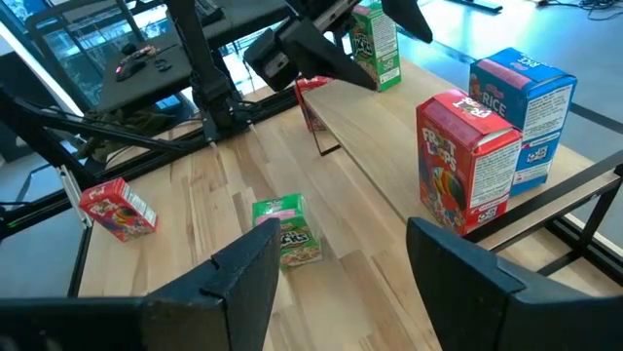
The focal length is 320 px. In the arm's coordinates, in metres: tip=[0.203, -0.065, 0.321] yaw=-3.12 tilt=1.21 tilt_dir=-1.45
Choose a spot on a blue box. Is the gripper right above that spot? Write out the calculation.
Blue box: pixel (527, 96)
Going straight down, the gripper lands: below the image
Gap right in the image ~ 0.135 m
Gap up in the image ~ 0.148 m
Image right, in the arm's axes = (cos(yaw), sin(yaw)) = (cos(-3.12), sin(-3.12)) = (-1.000, -0.022)
Image up, in the arm's axes = (-sin(yaw), cos(yaw)) = (0.022, -1.000)
Move = gap right * image right + gap up * image up = 0.135 * (-1.000, -0.022) + 0.148 * (0.022, -1.000) = (-0.132, -0.151) m
Goal = tip + move = (0.203, -0.065) + (-0.132, -0.151) = (0.071, -0.216) m
Distance to move = sqrt((-0.132)**2 + (-0.151)**2) = 0.201 m
Lined up (within 0.02 m)? 0.201 >= 0.02, so no
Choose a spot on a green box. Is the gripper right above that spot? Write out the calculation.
Green box: pixel (376, 41)
Going straight down, the gripper lands: below the image
Gap right in the image ~ 0.052 m
Gap up in the image ~ 0.401 m
Image right, in the arm's axes = (cos(yaw), sin(yaw)) = (cos(-3.12), sin(-3.12)) = (-1.000, -0.022)
Image up, in the arm's axes = (-sin(yaw), cos(yaw)) = (0.022, -1.000)
Move = gap right * image right + gap up * image up = 0.052 * (-1.000, -0.022) + 0.401 * (0.022, -1.000) = (-0.043, -0.402) m
Goal = tip + move = (0.203, -0.065) + (-0.043, -0.402) = (0.160, -0.467) m
Distance to move = sqrt((-0.043)**2 + (-0.402)**2) = 0.404 m
Lined up (within 0.02 m)? 0.404 >= 0.02, so no
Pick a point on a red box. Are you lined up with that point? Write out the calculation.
Red box: pixel (465, 163)
Going straight down, the gripper lands: below the image
Gap right in the image ~ 0.077 m
Gap up in the image ~ 0.105 m
Image right, in the arm's axes = (cos(yaw), sin(yaw)) = (cos(-3.12), sin(-3.12)) = (-1.000, -0.022)
Image up, in the arm's axes = (-sin(yaw), cos(yaw)) = (0.022, -1.000)
Move = gap right * image right + gap up * image up = 0.077 * (-1.000, -0.022) + 0.105 * (0.022, -1.000) = (-0.075, -0.107) m
Goal = tip + move = (0.203, -0.065) + (-0.075, -0.107) = (0.128, -0.172) m
Distance to move = sqrt((-0.075)**2 + (-0.107)**2) = 0.131 m
Lined up (within 0.02 m)? 0.131 >= 0.02, so no
